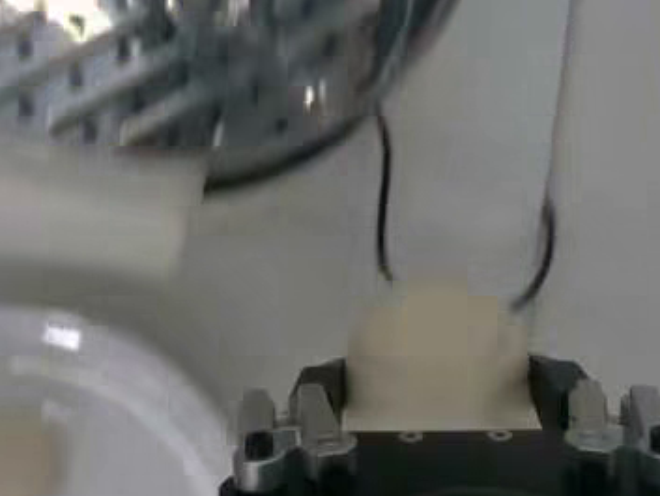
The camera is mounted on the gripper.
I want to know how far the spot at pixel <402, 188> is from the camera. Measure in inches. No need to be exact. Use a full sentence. Seen from the camera, the spot at pixel <402, 188> lies at a depth of 19 in.
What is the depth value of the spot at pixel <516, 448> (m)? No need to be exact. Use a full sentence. The spot at pixel <516, 448> sits 0.15 m from the camera.
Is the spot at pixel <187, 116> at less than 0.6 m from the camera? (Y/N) Y
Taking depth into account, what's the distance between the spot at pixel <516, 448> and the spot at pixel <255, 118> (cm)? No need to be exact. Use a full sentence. Measured point to point, the spot at pixel <516, 448> and the spot at pixel <255, 118> are 22 cm apart.
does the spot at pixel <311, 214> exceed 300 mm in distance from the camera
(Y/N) Y
